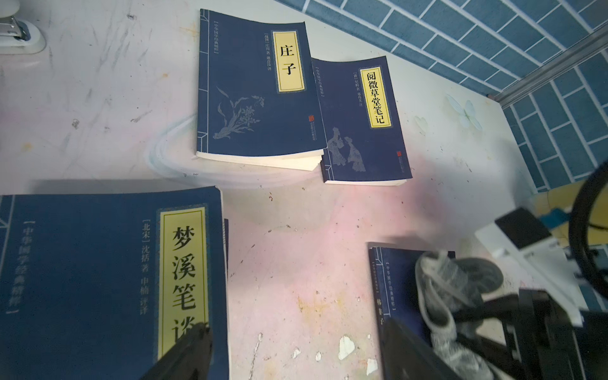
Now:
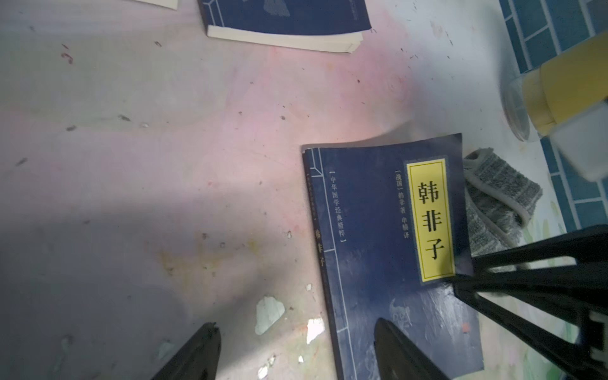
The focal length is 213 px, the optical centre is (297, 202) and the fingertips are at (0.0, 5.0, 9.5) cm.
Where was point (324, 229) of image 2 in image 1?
[383, 299]
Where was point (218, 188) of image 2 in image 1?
[324, 266]
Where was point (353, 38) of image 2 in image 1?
[400, 180]
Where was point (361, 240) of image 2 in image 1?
[404, 310]
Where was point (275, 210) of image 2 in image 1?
[352, 282]
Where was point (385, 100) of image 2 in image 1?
[419, 214]
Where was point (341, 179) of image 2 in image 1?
[392, 268]
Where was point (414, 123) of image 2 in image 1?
[439, 230]
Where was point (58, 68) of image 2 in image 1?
[267, 203]
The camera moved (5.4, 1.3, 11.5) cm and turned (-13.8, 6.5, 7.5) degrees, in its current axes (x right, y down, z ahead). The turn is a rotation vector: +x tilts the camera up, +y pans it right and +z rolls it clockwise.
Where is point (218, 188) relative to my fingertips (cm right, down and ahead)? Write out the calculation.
Match in image 1: (324, 266)
Lens distortion: small
With the camera's turn undone = (324, 266) rotated by (13.8, -6.5, -7.5) degrees = (304, 210)
Parallax in x = 304 - 218 = 86 px
Pixels from centre = 304 - 297 = 7 px
Depth = (focal length * move right - pixels from centre * move ahead) / parallax = (213 * 5.4 - 7 * 11.5) / 86 = (1150.2 - 80.5) / 86 = 1069.7 / 86 = 12.4 cm
Right of the camera = (x - centre x) * depth / focal length = (218 - 297) * 12.4 / 213 = -4.6 cm
Down from the camera = (y - centre y) * depth / focal length = (188 - 202) * 12.4 / 213 = -0.8 cm
Offset = (right, down, depth) - fingertips = (-4.6, -0.8, 12.4) - (0.0, 5.0, 9.5) = (-4.6, -5.8, 2.9) cm
Between the fingers? no
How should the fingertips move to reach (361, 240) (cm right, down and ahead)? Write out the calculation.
Match in image 1: (404, 310)
Lens distortion: small
With the camera's turn undone = (404, 310) rotated by (13.8, -6.5, -7.5) degrees = (377, 237)
Parallax in x = 377 - 361 = 16 px
Pixels from centre = 377 - 297 = 80 px
Depth = (focal length * move right - pixels from centre * move ahead) / parallax = (213 * 5.4 - 80 * 11.5) / 16 = (1150.2 - 920) / 16 = 230.2 / 16 = 14.4 cm
Right of the camera ≈ 4.3 cm
Down from the camera ≈ 2.4 cm
Offset = (right, down, depth) - fingertips = (4.3, 2.4, 14.4) - (0.0, 5.0, 9.5) = (4.3, -2.6, 4.9) cm
Between the fingers? no
